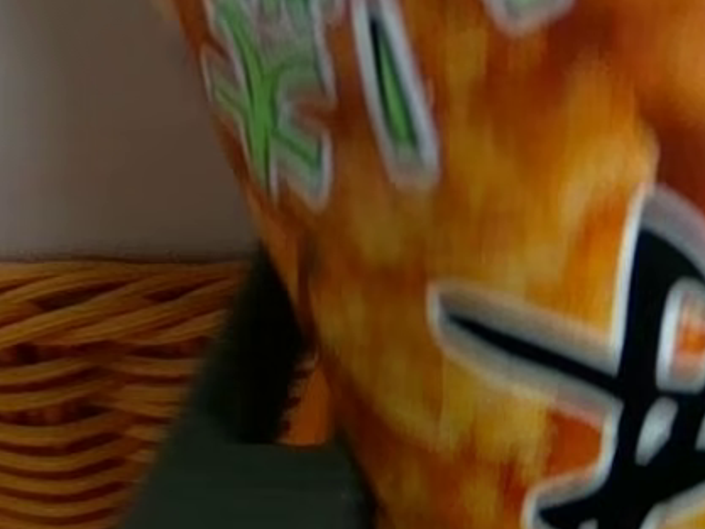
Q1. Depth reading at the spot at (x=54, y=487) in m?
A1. approx. 0.197 metres

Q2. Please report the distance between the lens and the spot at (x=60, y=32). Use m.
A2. approx. 0.142 metres

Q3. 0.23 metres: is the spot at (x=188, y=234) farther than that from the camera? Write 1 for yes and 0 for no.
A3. 0

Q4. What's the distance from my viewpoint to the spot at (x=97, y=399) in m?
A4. approx. 0.184 metres

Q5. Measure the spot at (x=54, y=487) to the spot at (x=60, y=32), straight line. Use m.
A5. approx. 0.088 metres

